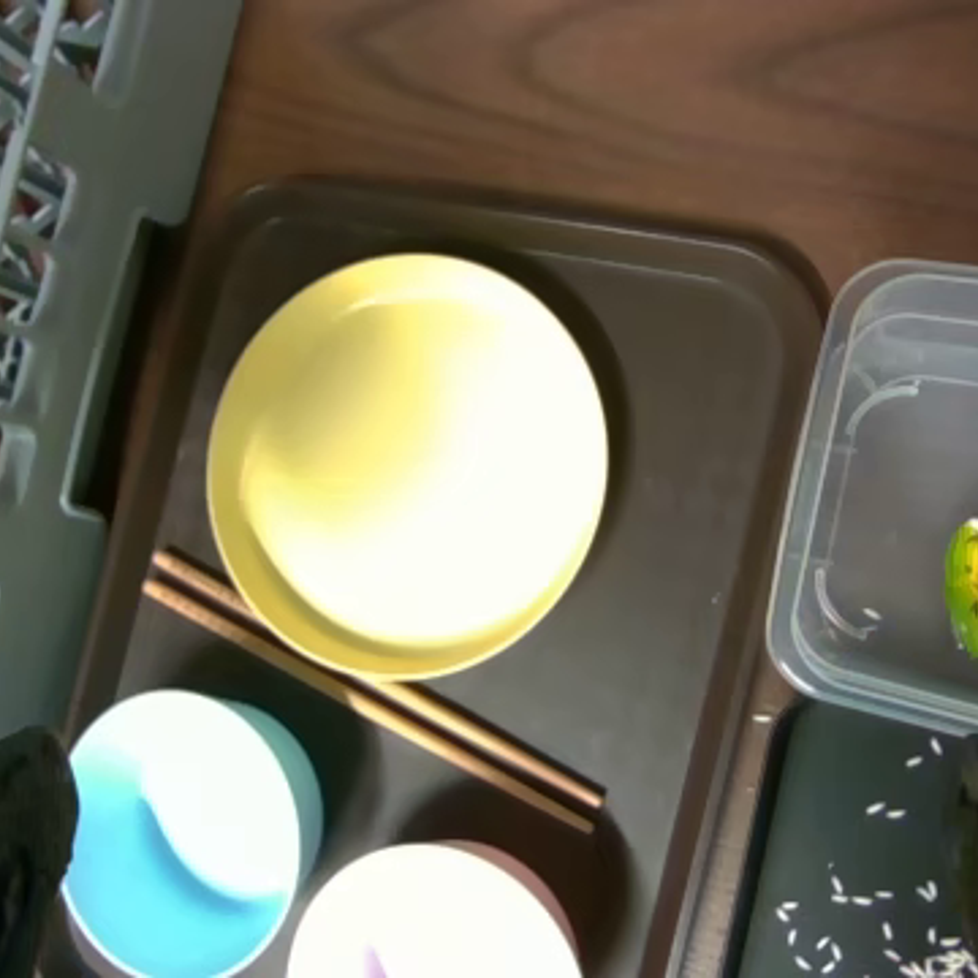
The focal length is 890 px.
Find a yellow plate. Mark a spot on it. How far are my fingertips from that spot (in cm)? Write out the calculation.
Where the fingertips would meet: pixel (495, 808), depth ≈ 9.5 cm
Yellow plate: pixel (411, 430), depth ≈ 40.2 cm
Forward = object depth − fingertip depth = 40.2 − 9.5 = 30.7 cm
Right of the fingertips ≈ -3.9 cm
Down from the fingertips ≈ -6.0 cm
Total distance = √(forward² + right² + down²) = √(30.7² + (-3.9)² + (-6.0)²) = 31.5 cm
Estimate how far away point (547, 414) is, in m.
0.385
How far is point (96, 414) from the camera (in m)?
0.429
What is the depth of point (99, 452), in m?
0.438
